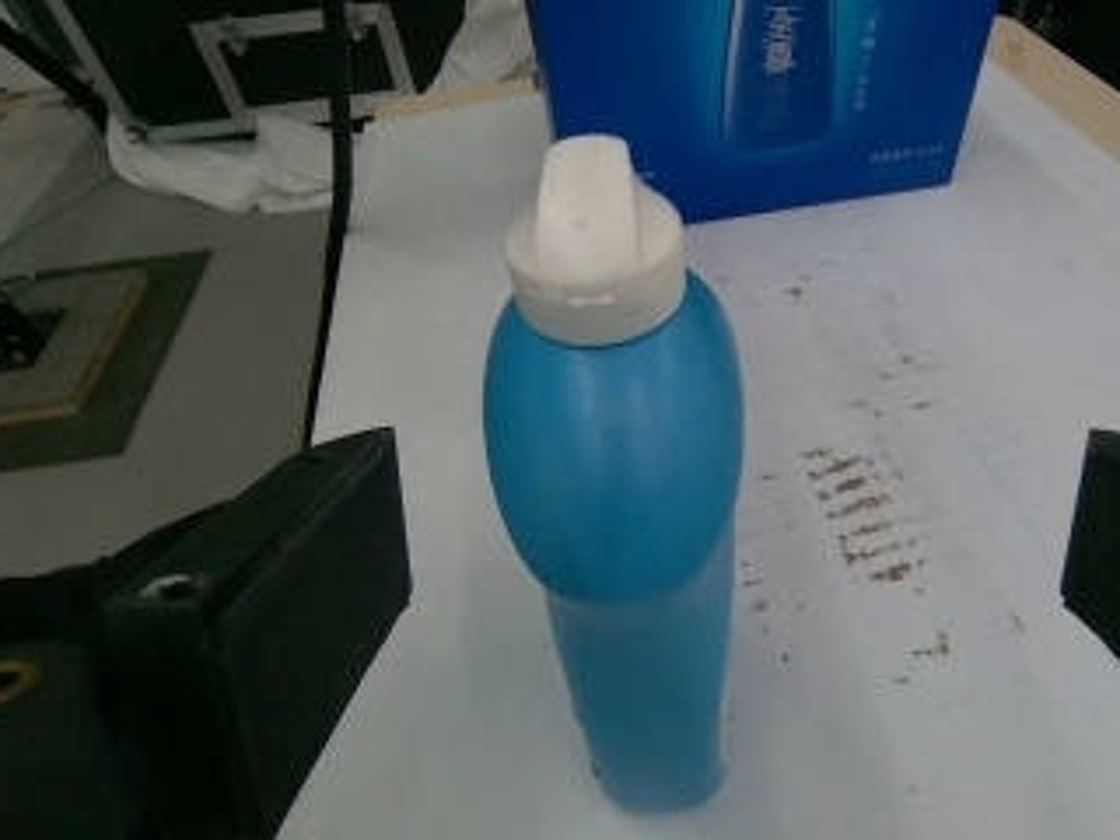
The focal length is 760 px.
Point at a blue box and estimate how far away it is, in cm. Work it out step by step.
Position in the image: (785, 103)
Opposite edges: (551, 110), (967, 110)
Span in the image = 967 - 551 = 416 px
Actual span: about 24.6 cm
Depth = focal length * actual span / span in the image = 760 * 24.6 / 416 = 44.9 cm
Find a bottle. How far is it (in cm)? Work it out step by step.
Position in the image: (610, 365)
Opposite edges: (491, 474), (740, 474)
Span in the image = 740 - 491 = 249 px
Actual span: about 4.5 cm
Depth = focal length * actual span / span in the image = 760 * 4.5 / 249 = 13.7 cm
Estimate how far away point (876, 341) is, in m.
0.391
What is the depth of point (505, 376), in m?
0.133
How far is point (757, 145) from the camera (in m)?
0.443
